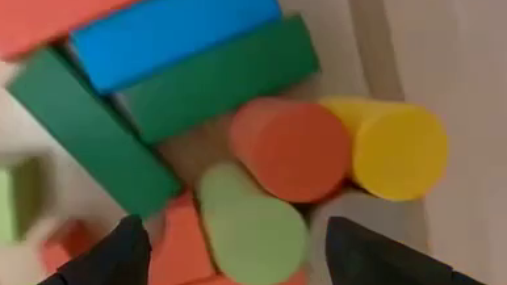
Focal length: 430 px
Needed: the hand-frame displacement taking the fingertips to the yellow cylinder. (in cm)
4.9 to the right, 2.0 up, 2.4 forward

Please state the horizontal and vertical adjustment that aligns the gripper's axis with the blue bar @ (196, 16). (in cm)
1.1 to the left, 5.4 up

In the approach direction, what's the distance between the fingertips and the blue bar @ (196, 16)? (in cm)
7.3

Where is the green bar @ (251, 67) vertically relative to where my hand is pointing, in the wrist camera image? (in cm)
3.5 up

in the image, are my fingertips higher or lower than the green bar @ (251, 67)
lower

